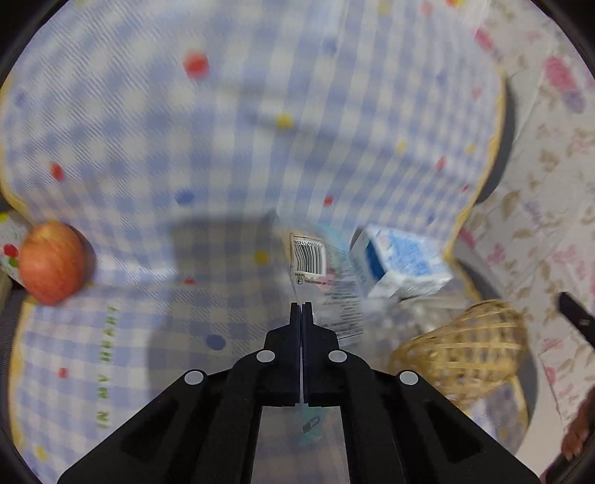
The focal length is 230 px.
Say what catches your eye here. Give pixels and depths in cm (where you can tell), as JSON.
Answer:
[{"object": "basket", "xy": [464, 350], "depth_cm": 10.8}, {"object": "apple", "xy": [51, 262]}, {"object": "clear plastic wrapper", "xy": [327, 282]}, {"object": "milk carton", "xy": [398, 264], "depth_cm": 21.2}]

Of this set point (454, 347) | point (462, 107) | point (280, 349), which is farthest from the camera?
point (462, 107)

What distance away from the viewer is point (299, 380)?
2.79 inches

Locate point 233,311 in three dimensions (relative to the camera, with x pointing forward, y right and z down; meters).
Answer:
(0.179, -0.054, 0.047)

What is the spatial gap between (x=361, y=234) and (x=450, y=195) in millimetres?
149

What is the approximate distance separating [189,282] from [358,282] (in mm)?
169

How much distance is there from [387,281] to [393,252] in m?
0.035

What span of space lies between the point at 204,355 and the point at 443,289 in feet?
0.961

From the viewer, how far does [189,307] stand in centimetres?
16.8

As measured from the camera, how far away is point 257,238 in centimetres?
21.8

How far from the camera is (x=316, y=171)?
0.184 metres

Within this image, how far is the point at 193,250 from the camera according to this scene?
0.640ft

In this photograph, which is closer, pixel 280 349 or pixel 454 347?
pixel 280 349

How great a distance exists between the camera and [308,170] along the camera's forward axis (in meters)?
0.180

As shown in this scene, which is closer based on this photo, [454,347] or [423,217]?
[454,347]

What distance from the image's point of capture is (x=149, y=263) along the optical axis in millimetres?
183

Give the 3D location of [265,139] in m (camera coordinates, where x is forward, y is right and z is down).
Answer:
(0.147, -0.024, -0.081)

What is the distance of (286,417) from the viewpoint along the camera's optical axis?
120 mm
